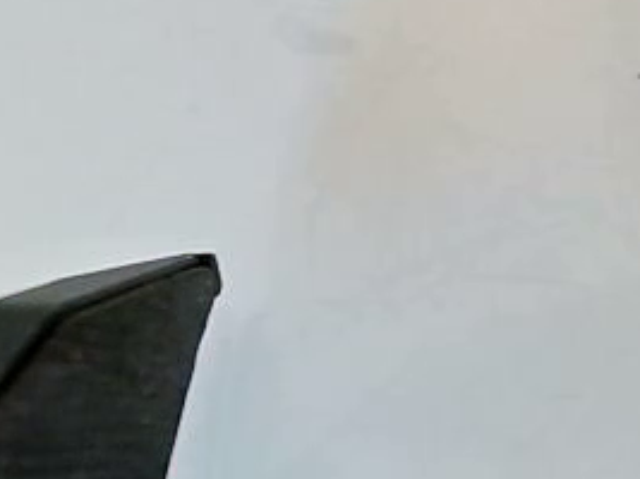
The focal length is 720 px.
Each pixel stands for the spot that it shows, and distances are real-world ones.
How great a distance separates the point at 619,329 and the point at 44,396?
72mm

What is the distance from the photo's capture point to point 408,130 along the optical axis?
113 mm

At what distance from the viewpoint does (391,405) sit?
107 mm

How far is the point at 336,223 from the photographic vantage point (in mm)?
115

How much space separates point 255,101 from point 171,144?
0.051 feet

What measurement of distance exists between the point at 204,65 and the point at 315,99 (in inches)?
0.80

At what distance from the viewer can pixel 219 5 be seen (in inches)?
5.01

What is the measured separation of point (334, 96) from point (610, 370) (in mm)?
60

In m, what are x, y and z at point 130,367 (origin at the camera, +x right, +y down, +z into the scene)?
(-0.020, 0.014, 0.083)

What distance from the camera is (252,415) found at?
0.113m

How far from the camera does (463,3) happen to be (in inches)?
4.46

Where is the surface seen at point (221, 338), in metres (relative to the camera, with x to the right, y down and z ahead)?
(-0.015, 0.015, 0.117)

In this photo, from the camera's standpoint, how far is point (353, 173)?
0.378 feet

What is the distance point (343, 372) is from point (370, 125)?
39mm

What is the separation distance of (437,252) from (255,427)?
38mm

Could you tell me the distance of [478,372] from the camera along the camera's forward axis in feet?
0.340

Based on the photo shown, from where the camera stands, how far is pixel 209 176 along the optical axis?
0.123 metres

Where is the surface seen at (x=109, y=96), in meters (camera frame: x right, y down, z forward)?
(-0.035, -0.024, 0.131)
